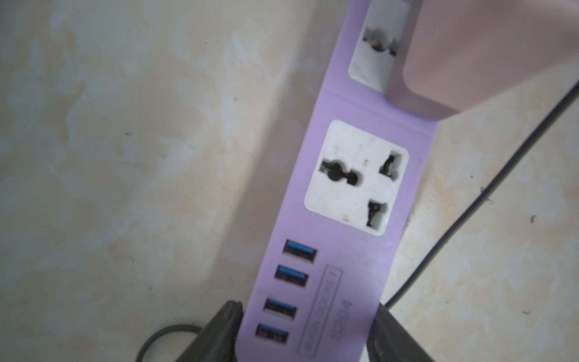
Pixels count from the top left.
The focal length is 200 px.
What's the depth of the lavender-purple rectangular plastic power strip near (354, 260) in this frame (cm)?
7.4
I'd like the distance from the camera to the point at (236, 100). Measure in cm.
9.4
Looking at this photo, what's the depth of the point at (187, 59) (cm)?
9.2
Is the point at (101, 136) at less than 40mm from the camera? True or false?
false
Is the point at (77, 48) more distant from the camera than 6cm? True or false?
true
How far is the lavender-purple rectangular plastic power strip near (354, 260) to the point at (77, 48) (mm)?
142
